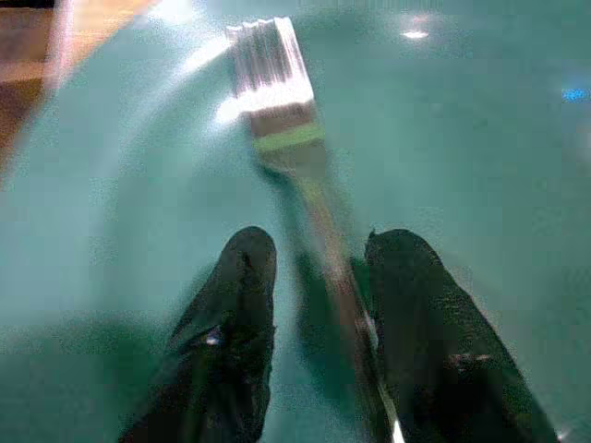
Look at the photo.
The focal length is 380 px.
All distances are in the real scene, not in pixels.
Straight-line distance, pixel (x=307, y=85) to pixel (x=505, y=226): 3in.
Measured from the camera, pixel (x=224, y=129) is 5in away.
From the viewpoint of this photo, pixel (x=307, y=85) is 5in away.
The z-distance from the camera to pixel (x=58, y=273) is 4in.
